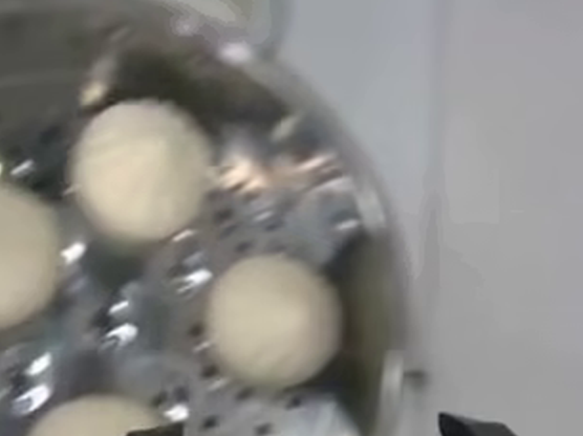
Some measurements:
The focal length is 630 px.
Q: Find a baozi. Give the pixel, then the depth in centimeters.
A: (x=272, y=318), 32.4 cm
